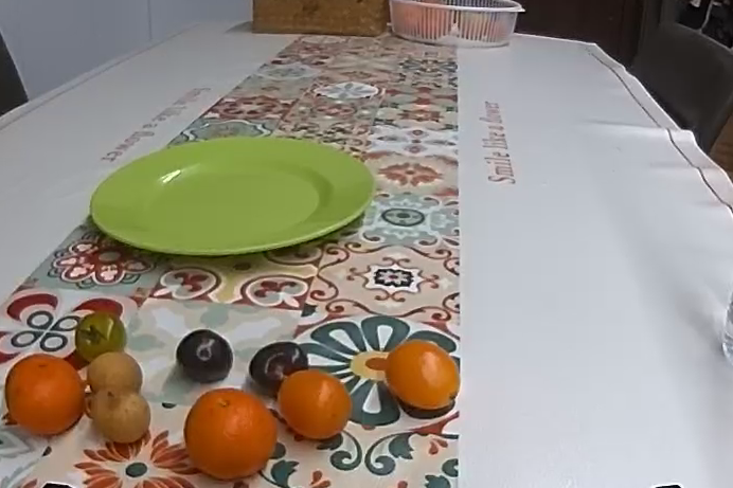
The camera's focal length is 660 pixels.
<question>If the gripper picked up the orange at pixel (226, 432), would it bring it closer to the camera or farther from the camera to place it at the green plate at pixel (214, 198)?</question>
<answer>farther</answer>
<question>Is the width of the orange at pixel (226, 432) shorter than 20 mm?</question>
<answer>No.</answer>
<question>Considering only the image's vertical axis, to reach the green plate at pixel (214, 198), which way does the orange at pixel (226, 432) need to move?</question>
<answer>up</answer>
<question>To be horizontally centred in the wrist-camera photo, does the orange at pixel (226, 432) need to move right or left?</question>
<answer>right</answer>
